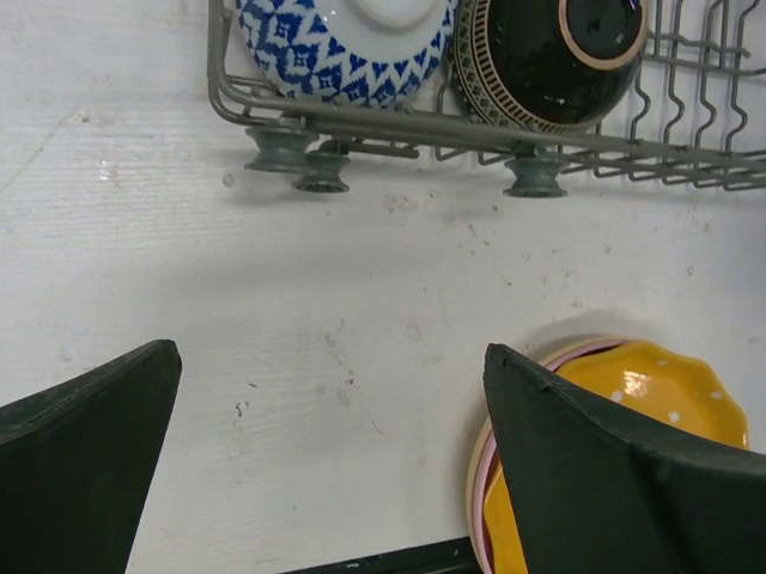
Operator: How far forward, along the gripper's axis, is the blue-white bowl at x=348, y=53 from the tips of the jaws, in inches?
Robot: 5.9 inches
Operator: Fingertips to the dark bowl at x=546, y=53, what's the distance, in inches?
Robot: 8.0 inches
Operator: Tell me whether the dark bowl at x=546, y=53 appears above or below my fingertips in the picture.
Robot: above
